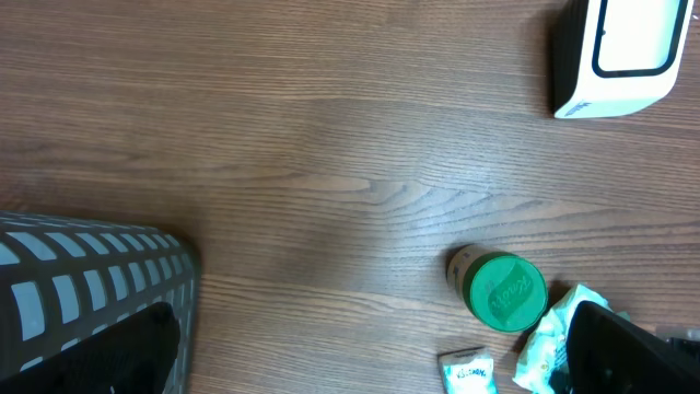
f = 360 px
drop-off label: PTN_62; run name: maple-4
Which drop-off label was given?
The drop-off label given is PTN_62.
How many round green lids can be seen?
Just one
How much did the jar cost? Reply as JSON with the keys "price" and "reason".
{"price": null, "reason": "The photo doesn't show what the jar cost, so I can't tell."}
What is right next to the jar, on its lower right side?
A crumpled white and teal packet
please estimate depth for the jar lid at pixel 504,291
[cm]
Somewhere near 29.7 cm.
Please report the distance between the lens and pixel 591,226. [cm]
The depth is 37.8 cm.
